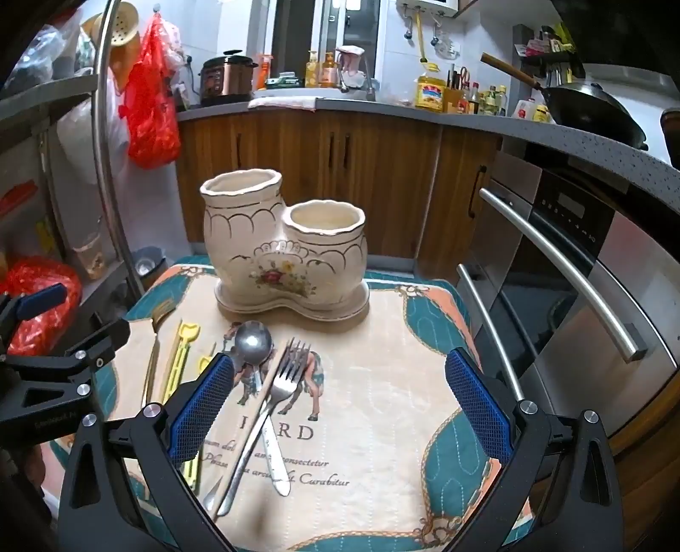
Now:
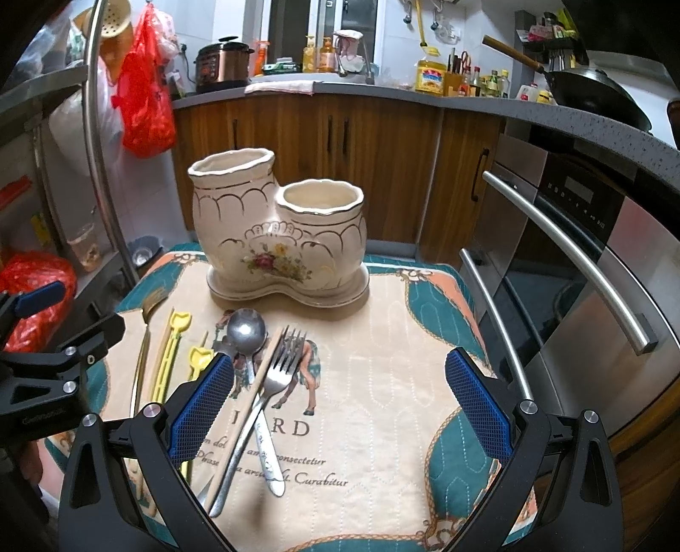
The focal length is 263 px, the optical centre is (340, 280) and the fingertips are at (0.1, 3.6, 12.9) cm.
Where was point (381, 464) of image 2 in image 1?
[380, 465]
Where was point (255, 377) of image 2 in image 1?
[262, 385]
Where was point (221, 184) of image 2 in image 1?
[232, 204]
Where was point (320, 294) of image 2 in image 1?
[323, 308]
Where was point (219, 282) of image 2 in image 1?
[227, 295]
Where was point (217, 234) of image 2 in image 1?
[227, 251]
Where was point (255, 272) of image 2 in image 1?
[262, 287]
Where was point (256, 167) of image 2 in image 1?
[266, 189]
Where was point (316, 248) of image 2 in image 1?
[320, 266]
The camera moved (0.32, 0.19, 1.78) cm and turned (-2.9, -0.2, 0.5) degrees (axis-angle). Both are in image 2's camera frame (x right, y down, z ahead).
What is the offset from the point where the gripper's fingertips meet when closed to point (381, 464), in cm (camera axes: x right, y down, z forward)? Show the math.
Same point in image 1: (380, 465)
Lens distortion: too large to triangulate
Estimated depth: about 15.5 cm
Right of the camera: about 3.0 cm
Down from the camera: about 13.4 cm
From the fingertips = (right, down, depth) - fingertips = (3.0, 13.4, 15.5) - (0.1, 3.6, 12.9) = (2.9, 9.8, 2.6) cm
Between the fingers? no
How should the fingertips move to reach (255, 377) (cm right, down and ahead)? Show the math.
Same point in image 1: (262, 385)
Lens distortion: small
Corrected for the turn = (262, 385) rotated by (2.9, 0.2, -0.5) degrees = (265, 370)
Parallax in x = 265 - 255 = 10 px
Pixels from centre = 265 - 340 = -75 px
Depth = (focal length * move right - pixels from centre * move ahead) / parallax = (263 * 0.32 - (-75) * 1.78) / 10 = (84.16 - (-133.5)) / 10 = 217.66 / 10 = 21.8 cm
Right of the camera: about -7.7 cm
Down from the camera: about 8.8 cm
From the fingertips = (right, down, depth) - fingertips = (-7.7, 8.8, 21.8) - (0.1, 3.6, 12.9) = (-7.8, 5.2, 8.9) cm
Between the fingers? no
